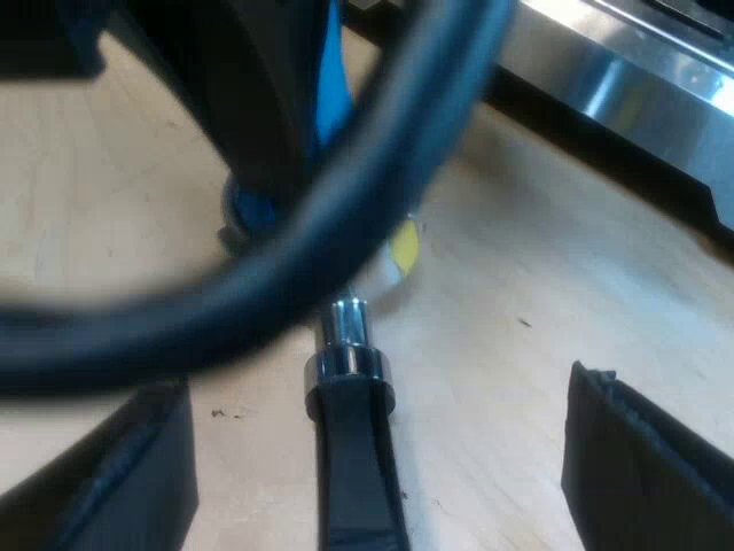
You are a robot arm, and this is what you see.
distance camera to the machine seen at [642, 80]: 25 cm
pixel [654, 321] distance from viewpoint: 24 cm
3D distance between pixel [383, 309] and the machine seen at [642, 80]: 12 cm
